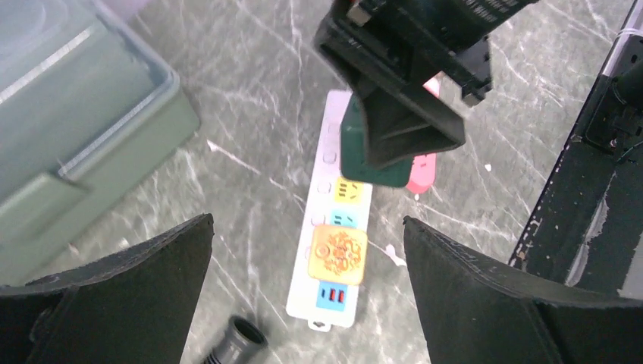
When listing objects in order starting from the image's left edge, does the pink plug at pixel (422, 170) come before or after the gripper?
Options: after | before
after

Nudging the pink plug sideways with fingers on its left side in the camera's view: toward the gripper or away from the gripper?
Options: toward the gripper | away from the gripper
away from the gripper

